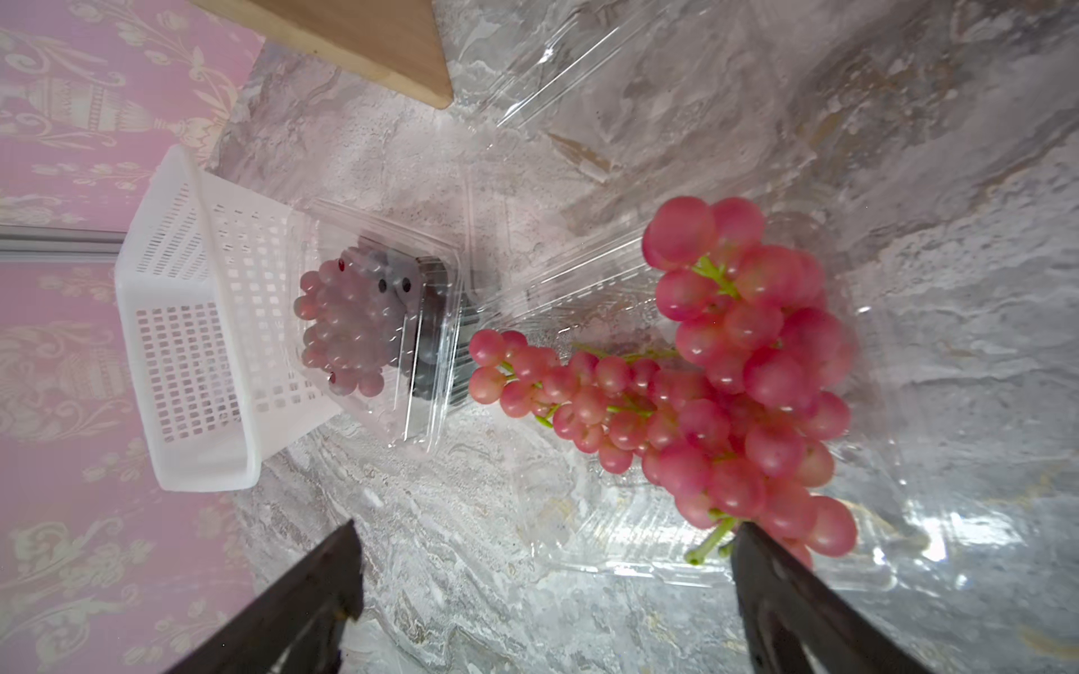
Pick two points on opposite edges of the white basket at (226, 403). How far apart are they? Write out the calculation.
Physical size ~ 25.7 cm
Edges: (175, 147), (256, 480)
Size in the image = sqrt((256 - 175)**2 + (480 - 147)**2) = 343 px
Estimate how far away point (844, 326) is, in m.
0.17
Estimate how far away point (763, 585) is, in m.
0.09
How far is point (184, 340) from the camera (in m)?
0.51
